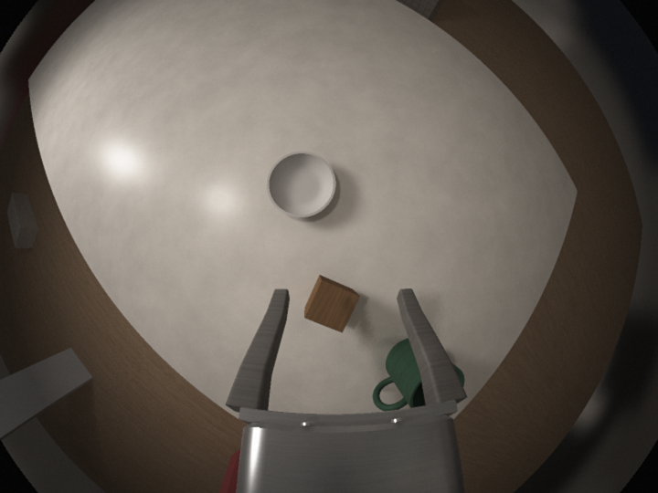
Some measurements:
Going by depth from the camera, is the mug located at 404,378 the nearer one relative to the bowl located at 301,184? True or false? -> true
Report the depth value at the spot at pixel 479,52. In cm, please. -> 113.9 cm
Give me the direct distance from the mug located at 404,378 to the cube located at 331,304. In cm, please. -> 13.1 cm
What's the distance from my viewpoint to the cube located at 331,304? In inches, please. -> 10.2 in
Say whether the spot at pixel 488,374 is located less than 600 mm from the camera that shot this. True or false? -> true
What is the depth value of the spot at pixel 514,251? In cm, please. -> 33.5 cm
